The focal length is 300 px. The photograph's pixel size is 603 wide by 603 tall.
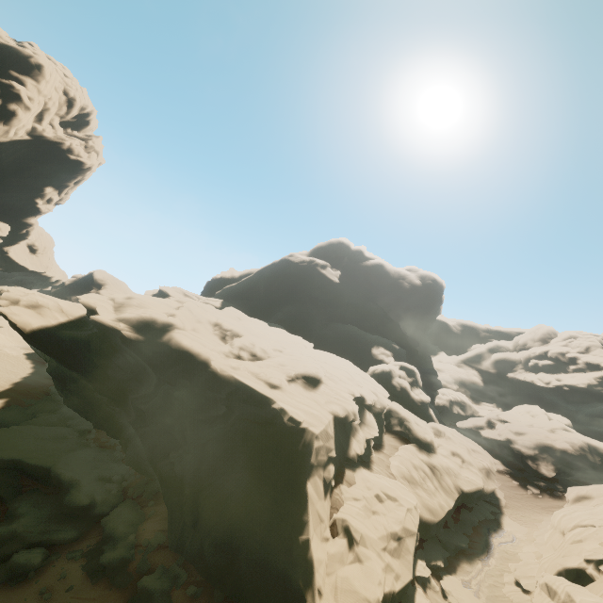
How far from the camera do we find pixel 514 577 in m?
20.3

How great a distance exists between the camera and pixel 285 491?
1606cm

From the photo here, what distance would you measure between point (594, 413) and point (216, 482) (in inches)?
3097

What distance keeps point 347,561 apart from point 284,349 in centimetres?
1660

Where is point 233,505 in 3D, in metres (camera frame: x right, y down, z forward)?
(-3.38, 10.08, 14.90)

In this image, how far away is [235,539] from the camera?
14.1 meters

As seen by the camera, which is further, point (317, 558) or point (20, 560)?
point (20, 560)

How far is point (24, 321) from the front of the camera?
76.0 ft

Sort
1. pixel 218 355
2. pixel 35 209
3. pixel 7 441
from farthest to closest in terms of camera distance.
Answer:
1. pixel 35 209
2. pixel 7 441
3. pixel 218 355

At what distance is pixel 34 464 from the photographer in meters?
23.7

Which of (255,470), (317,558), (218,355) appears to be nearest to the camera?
(317,558)

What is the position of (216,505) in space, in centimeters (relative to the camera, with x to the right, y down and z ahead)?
(-430, 1029, 1520)

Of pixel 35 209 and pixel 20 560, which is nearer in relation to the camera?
pixel 20 560

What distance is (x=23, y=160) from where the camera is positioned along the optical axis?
50438 mm

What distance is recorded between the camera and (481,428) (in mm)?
46125

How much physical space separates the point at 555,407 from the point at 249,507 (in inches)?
2787

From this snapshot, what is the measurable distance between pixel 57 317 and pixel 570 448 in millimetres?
57371

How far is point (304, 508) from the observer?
615 inches

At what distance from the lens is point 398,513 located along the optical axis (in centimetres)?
1888

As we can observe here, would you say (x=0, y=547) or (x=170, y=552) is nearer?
(x=170, y=552)

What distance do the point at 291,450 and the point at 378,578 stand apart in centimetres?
704

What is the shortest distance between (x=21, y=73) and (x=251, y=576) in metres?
65.5

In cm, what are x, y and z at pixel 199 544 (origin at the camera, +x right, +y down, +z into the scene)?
(-497, 1181, 1467)
